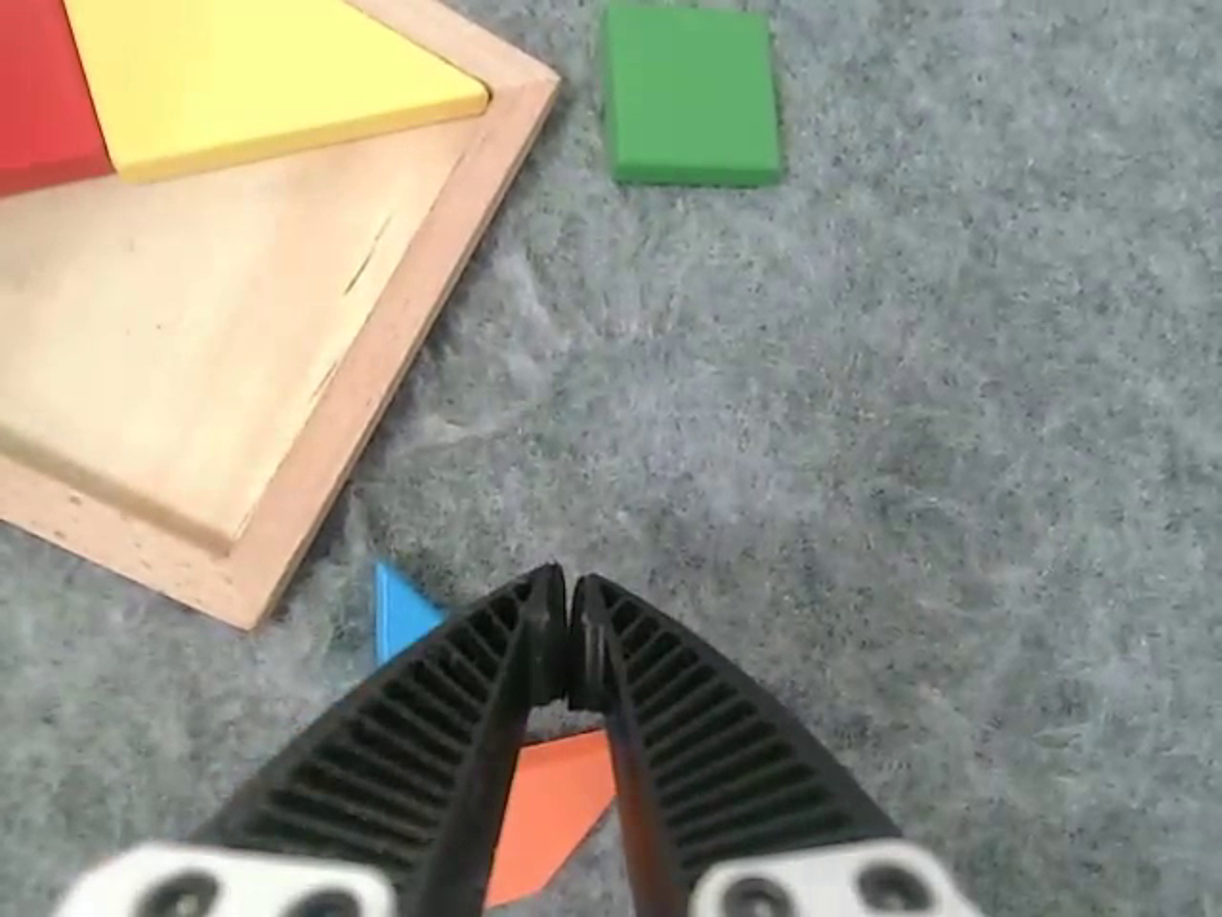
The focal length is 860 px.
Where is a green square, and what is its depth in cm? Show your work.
Pixel: (690, 94)
Edges: (602, 93), (776, 93)
Size in the image = 776 − 602 = 174 px
Physical size ≈ 3.7 cm
Depth = focal length × physical size ÷ size in the image = 860 × 3.7 ÷ 174 = 18.3 cm
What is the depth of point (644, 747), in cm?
9.5
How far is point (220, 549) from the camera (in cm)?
15.5
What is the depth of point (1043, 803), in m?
0.185
